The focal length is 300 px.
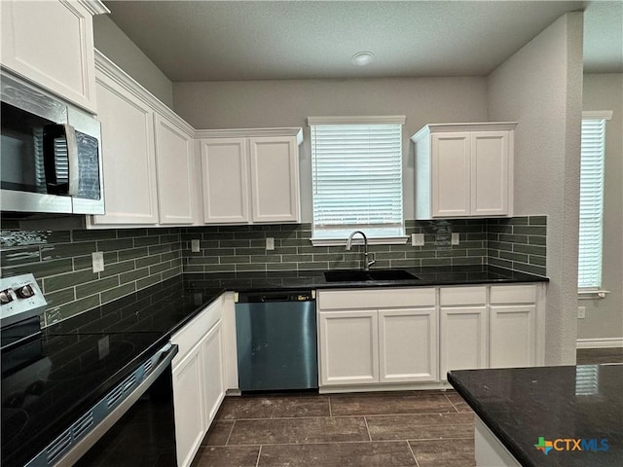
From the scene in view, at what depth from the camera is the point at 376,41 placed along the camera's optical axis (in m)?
2.29

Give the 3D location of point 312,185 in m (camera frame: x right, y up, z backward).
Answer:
(0.01, 0.47, -2.97)

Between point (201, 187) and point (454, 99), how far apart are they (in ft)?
8.18

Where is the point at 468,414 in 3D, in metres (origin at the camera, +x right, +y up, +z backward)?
(1.11, -1.28, -2.14)

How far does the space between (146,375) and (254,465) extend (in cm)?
107

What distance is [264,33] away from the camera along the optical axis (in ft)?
7.07

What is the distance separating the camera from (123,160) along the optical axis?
1.58 m

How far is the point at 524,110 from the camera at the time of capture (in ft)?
8.09

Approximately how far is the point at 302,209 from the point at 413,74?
1629 millimetres

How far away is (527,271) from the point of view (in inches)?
97.3

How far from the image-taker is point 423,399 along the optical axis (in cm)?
235

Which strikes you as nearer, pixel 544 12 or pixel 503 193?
pixel 544 12

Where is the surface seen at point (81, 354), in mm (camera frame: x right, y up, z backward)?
(-863, -454, -1142)

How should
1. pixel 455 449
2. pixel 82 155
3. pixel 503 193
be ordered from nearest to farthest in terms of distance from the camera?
pixel 82 155 < pixel 455 449 < pixel 503 193

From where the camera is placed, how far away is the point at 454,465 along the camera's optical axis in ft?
5.63

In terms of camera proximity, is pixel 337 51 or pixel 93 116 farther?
pixel 337 51

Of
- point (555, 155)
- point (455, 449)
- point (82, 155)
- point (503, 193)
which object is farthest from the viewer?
point (503, 193)

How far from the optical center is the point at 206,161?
257cm

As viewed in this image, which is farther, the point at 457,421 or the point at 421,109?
the point at 421,109

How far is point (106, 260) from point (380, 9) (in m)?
2.33

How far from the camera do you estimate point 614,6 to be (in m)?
2.03

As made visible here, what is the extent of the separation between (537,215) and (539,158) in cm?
44

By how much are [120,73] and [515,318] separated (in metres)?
3.03
